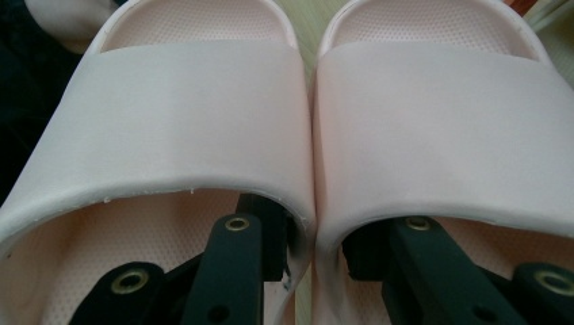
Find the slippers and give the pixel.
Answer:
[205,114]

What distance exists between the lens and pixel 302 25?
0.373 metres

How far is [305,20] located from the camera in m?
0.375
